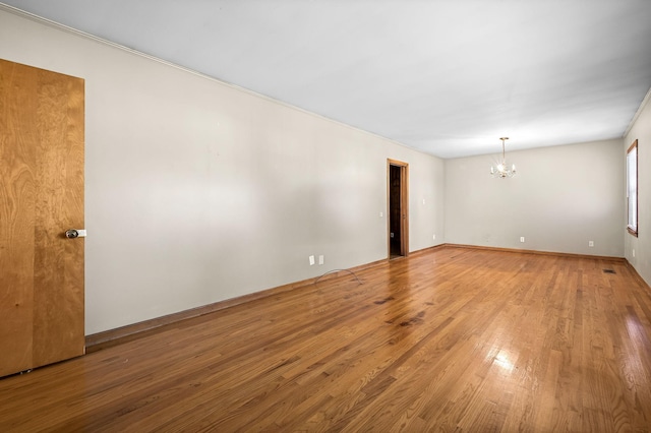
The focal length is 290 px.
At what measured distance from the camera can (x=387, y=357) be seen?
2.12 m

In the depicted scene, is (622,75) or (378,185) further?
(378,185)

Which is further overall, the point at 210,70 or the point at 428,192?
the point at 428,192

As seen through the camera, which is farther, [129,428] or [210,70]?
[210,70]

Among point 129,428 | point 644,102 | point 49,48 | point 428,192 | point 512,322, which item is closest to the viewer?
point 129,428

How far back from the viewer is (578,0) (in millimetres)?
1895

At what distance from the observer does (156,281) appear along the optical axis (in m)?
2.68

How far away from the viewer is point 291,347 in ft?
7.54

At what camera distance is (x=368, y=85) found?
3281 millimetres

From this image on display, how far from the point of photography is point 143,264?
2.60 metres

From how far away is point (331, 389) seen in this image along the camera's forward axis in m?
1.74

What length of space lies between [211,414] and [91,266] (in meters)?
1.62

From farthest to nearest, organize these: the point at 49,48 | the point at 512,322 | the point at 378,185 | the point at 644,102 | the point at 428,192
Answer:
the point at 428,192, the point at 378,185, the point at 644,102, the point at 512,322, the point at 49,48

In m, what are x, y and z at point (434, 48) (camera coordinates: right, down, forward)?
(0.93, -1.43, 2.48)

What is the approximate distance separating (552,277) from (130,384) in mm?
5400

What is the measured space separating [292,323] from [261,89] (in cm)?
261

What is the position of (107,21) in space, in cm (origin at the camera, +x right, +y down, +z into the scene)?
(-162, -144, 216)

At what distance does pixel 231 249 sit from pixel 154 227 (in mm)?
823

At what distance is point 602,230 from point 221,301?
291 inches

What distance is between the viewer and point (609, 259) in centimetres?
584

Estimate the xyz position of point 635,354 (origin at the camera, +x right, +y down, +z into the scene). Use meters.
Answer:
(2.27, 1.01, 2.14)

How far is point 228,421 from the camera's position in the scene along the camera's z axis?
1.49 metres

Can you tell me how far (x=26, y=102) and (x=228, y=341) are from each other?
2220 millimetres
